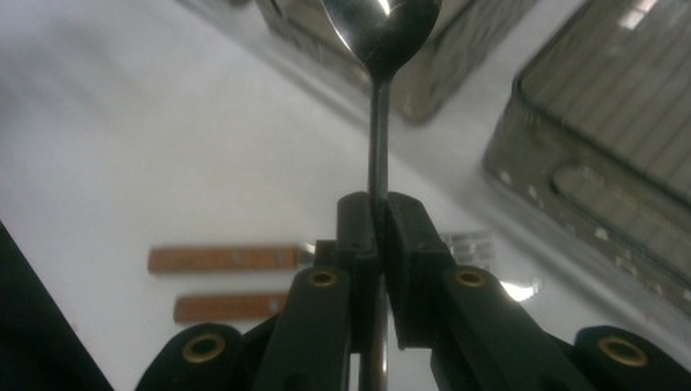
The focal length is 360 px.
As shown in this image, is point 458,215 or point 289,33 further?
point 289,33

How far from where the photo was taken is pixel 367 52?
0.274 feet

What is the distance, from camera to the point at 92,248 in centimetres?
24.0

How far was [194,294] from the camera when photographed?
8.55 inches

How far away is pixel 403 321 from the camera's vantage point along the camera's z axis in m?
0.07

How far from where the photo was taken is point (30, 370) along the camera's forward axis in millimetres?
226

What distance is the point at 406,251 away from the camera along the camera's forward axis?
72 millimetres

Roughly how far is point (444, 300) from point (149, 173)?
0.804 ft

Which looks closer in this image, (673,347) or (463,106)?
(673,347)

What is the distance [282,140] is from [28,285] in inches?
8.08

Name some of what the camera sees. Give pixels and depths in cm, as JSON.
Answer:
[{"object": "metal spoon", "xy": [380, 31], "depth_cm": 8.3}]

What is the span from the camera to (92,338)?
220 mm

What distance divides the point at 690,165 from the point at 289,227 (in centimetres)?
18.7

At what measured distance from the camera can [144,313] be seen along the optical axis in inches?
8.63

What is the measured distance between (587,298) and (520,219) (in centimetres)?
5.0

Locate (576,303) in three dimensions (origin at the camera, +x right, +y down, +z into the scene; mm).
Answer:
(118, 55, 179)

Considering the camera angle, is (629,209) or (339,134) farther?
(339,134)

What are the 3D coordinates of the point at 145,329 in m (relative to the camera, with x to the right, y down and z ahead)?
(-0.122, 0.082, 0.216)
